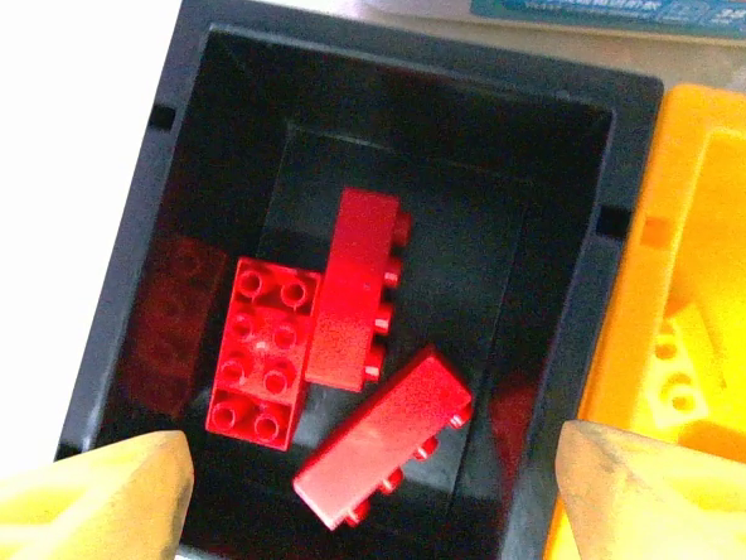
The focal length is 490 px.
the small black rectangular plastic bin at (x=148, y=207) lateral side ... Left
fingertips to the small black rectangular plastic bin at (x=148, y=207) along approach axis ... 0.048m
